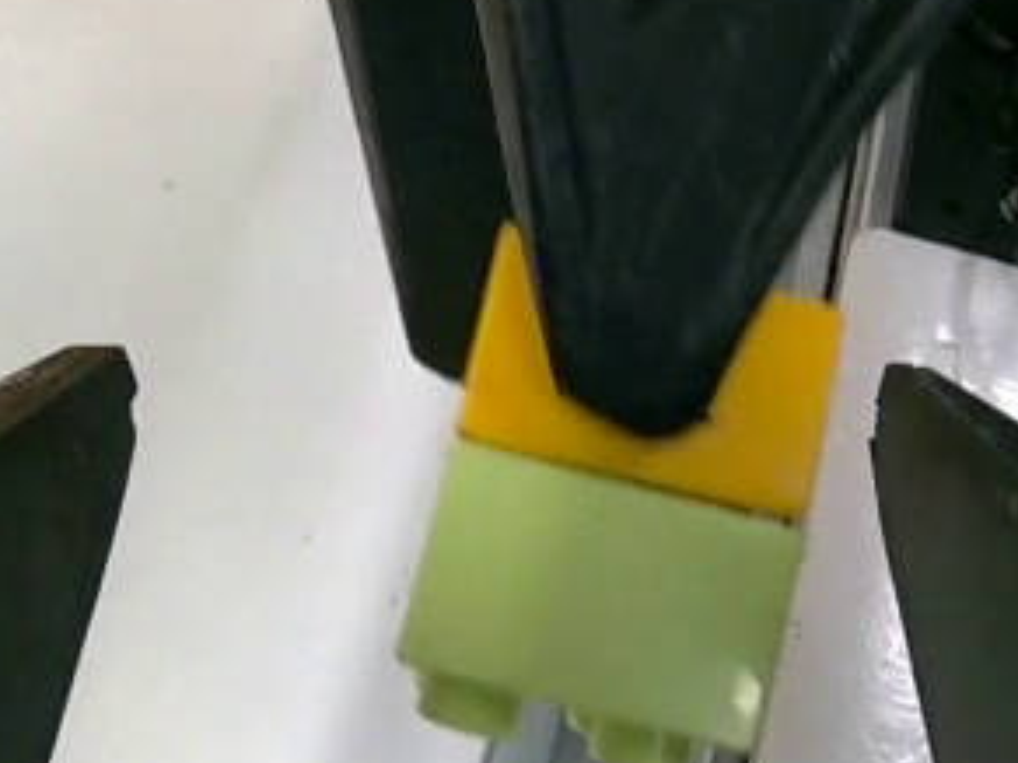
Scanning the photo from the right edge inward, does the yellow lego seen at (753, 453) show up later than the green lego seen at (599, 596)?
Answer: no
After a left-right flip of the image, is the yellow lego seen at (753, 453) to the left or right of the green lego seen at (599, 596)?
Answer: left
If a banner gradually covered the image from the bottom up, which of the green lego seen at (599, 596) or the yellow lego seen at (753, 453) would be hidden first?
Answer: the green lego
